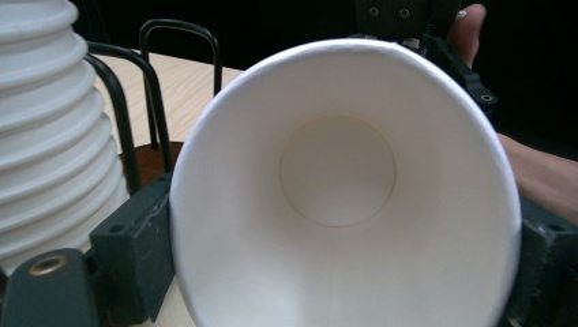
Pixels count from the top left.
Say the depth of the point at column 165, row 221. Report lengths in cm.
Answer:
Estimated at 7.4 centimetres.
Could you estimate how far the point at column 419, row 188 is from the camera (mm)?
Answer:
About 96 millimetres from the camera.
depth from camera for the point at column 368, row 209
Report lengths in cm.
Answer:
Estimated at 12.0 centimetres.
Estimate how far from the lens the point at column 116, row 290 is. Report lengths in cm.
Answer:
Looks like 6.3 centimetres.
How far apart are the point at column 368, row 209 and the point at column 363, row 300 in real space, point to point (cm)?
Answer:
4.0 centimetres
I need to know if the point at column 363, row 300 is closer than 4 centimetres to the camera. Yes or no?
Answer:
No.
